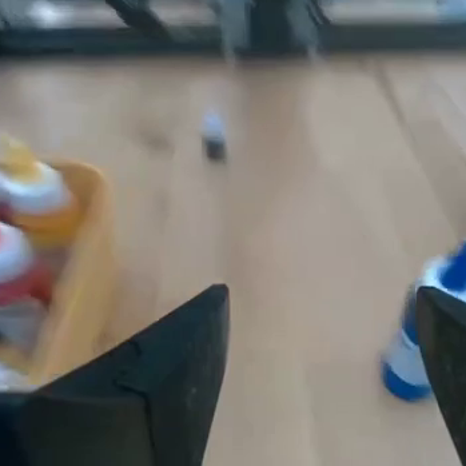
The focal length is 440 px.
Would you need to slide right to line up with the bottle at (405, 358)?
Yes
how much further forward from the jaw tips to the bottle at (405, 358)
About 9.8cm
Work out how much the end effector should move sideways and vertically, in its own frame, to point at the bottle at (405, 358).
5.1cm right; 8.4cm down
